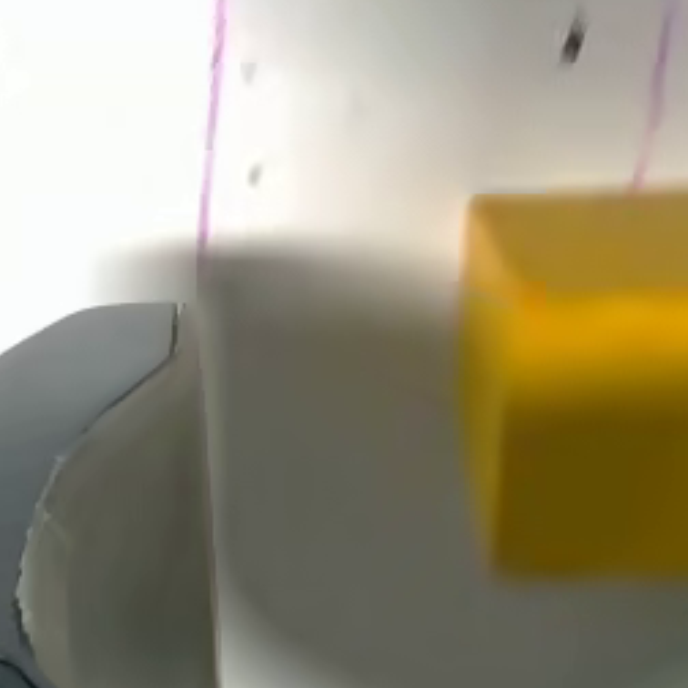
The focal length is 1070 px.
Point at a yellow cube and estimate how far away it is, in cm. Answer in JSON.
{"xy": [662, 364], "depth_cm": 12.5}
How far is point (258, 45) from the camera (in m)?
0.149
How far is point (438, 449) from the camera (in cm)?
17.7
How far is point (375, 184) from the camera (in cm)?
15.7
